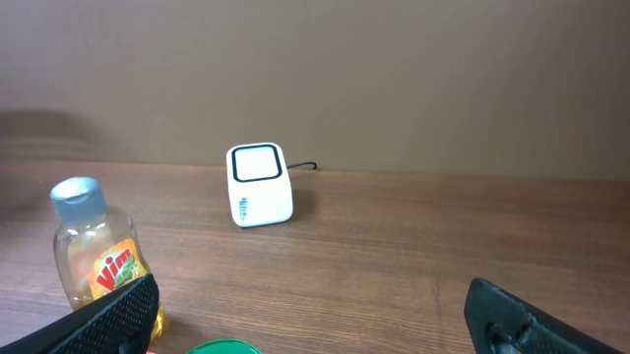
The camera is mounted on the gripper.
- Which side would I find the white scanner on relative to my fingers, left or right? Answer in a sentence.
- Pretty sure it's left.
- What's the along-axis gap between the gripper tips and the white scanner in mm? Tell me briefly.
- The white scanner: 349 millimeters.
